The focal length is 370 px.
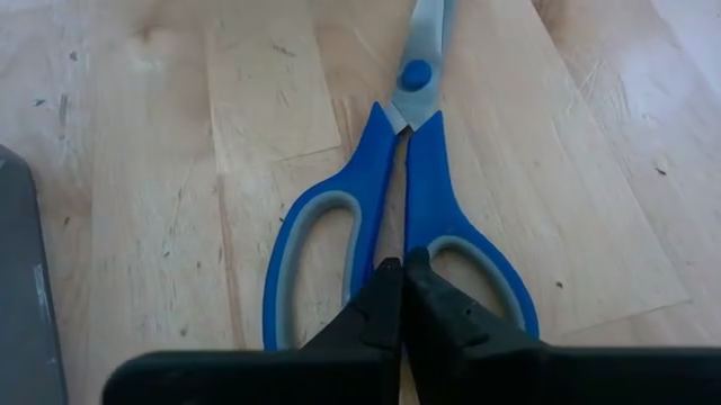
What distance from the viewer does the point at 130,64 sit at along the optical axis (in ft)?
0.48

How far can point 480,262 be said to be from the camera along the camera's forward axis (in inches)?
4.34

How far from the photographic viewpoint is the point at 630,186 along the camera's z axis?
119 mm

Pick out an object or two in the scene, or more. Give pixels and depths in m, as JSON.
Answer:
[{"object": "blue-handled scissors", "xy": [411, 169], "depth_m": 0.121}]

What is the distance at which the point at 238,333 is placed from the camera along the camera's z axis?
114 mm

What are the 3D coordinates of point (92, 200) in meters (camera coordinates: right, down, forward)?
(-0.097, -0.002, 0.129)

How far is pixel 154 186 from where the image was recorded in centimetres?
13.0

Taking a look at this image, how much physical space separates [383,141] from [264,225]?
0.05 meters

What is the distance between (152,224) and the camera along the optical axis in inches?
4.96

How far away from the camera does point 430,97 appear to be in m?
0.13

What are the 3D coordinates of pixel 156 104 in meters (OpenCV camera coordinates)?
(-0.080, -0.040, 0.140)

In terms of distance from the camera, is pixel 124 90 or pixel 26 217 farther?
pixel 124 90

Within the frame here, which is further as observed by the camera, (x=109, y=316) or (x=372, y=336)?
(x=109, y=316)

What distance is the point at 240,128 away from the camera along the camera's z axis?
0.446 feet

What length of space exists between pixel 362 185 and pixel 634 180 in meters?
0.09

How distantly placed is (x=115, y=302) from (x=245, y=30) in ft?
0.37

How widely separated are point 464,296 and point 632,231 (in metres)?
0.07

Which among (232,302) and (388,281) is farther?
(232,302)
